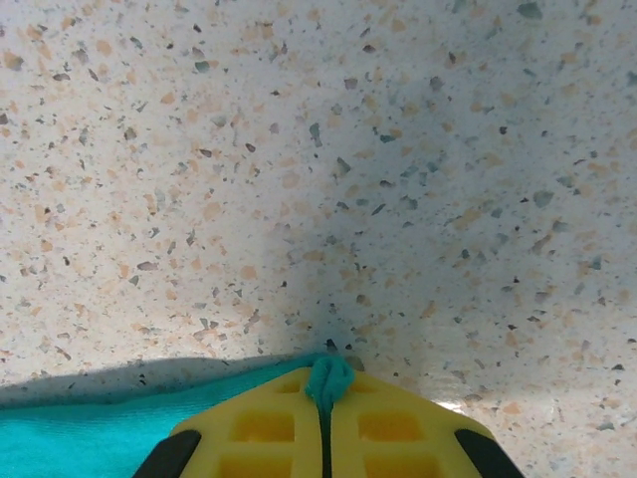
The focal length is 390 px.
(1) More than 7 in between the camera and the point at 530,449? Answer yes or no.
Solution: no
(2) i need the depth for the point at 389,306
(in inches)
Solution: ~3.4 in
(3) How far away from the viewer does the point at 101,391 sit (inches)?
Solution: ~4.1 in
